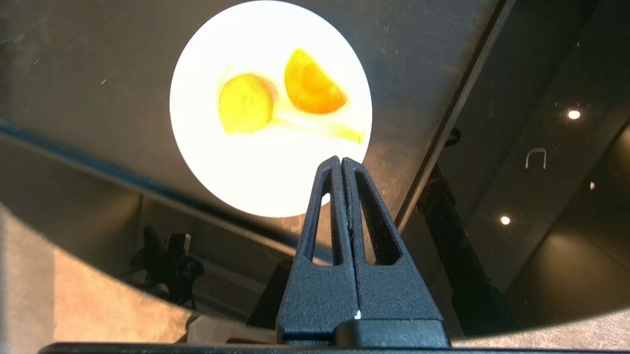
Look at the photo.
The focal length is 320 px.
Q1. Give me the direct distance from point (19, 123) to point (208, 16). Answer in cm. Leave out the unit.
A1. 21.1

Q2. What's the distance to point (469, 121) from the camera position, in cm? Leave out the unit.
A2. 21.1

Q3. Point to the dish, then give the depth in cm.
A3. (263, 174), 20.9 cm

